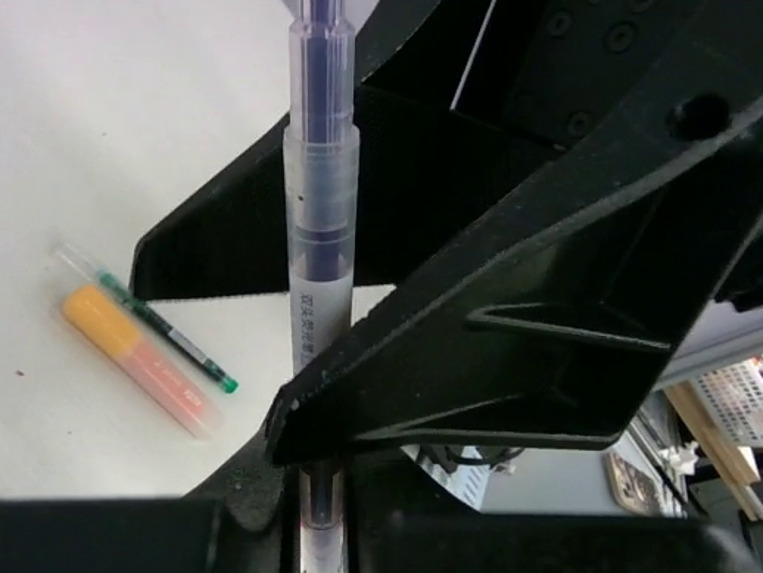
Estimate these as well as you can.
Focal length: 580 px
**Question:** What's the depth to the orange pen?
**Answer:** around 327mm

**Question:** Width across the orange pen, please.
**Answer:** around 23mm

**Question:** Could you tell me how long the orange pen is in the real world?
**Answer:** around 116mm

